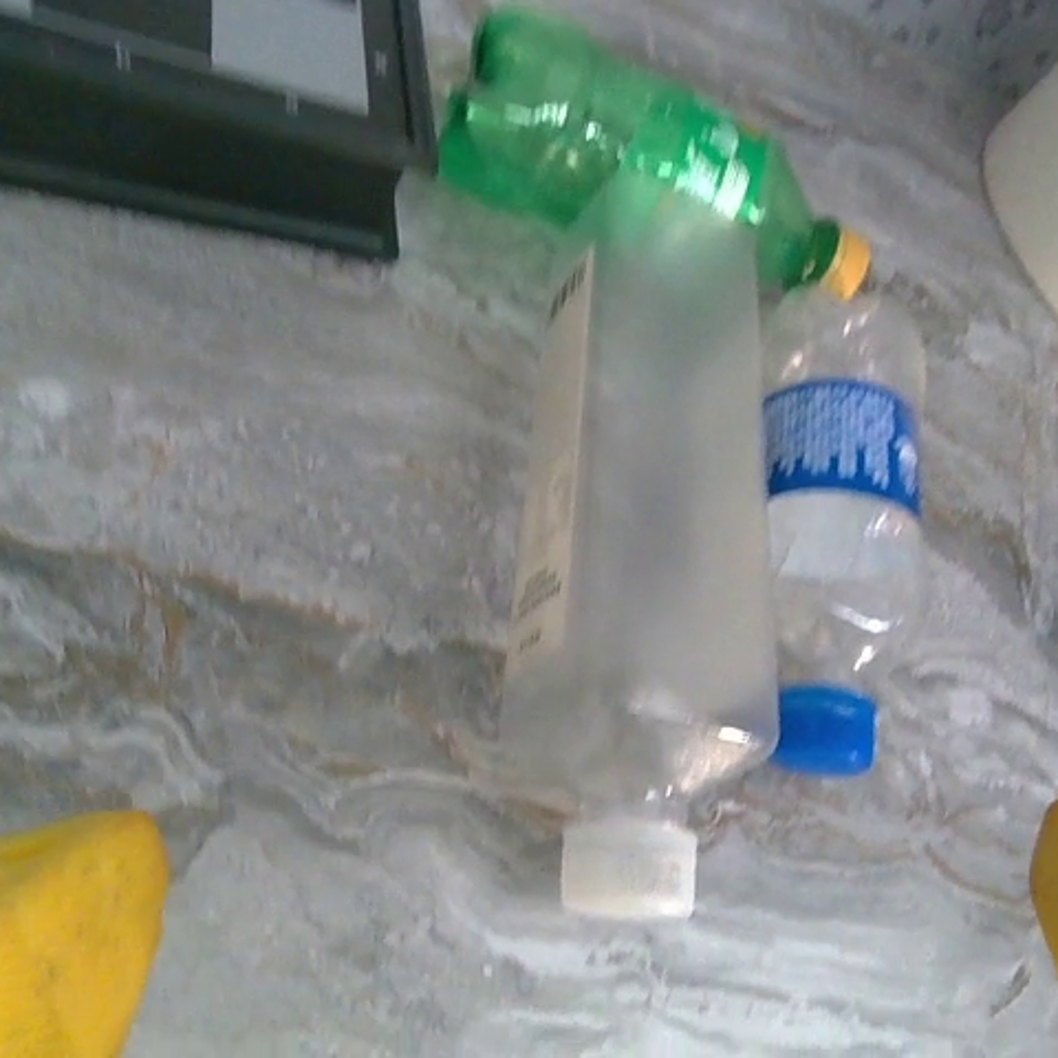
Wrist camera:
### For the blue label to end up at the white cap at <627, 869>, does it shift right or left?
left

### How does the white cap at <627, 869> compare with the blue-capped bottle at <843, 362> in distance from the camera? Answer farther or closer.
closer

### Quick check: is the white cap at <627, 869> narrow enough for fingers that open to 0.4 inches? Write 1 for yes and 0 for no.
0

### If the robot picked up the blue label, would it need to carry it left or right to reach the green bottle at <554, 111>?
left

### To place the blue-capped bottle at <843, 362> at the green bottle at <554, 111>, would a person move it down or up in the picture?
up

